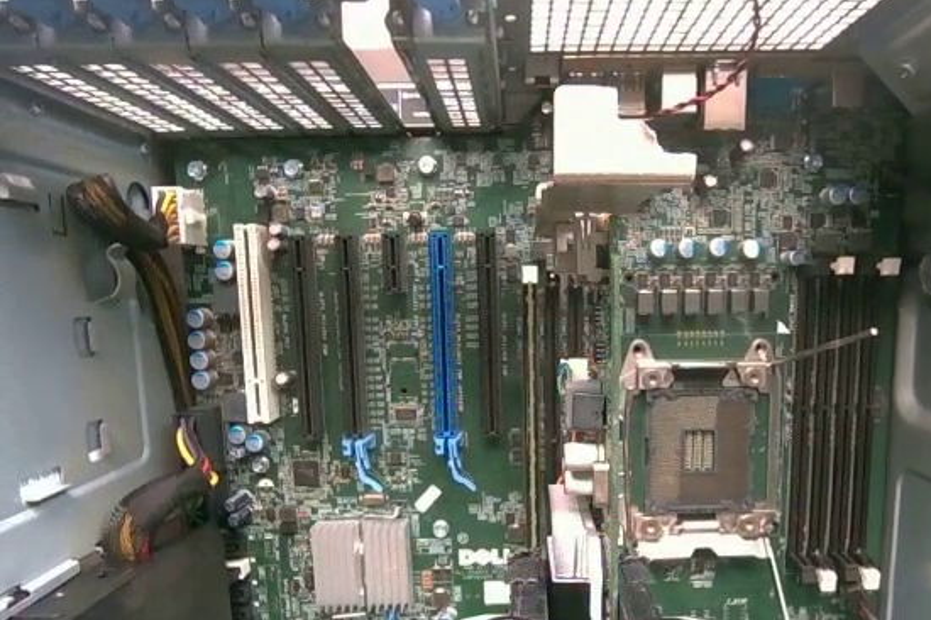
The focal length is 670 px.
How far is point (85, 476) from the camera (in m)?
0.238
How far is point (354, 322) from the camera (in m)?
0.288
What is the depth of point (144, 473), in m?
0.273
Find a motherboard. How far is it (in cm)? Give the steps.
Pixel: (434, 375)
Edge pixels: (200, 394), (889, 361)
Span in the image = sqrt((889 - 200)^2 + (394 - 361)^2) = 690 px
True span: about 31.6 cm
Depth = focal length * true span / span in the image = 670 * 31.6 / 690 = 30.7 cm
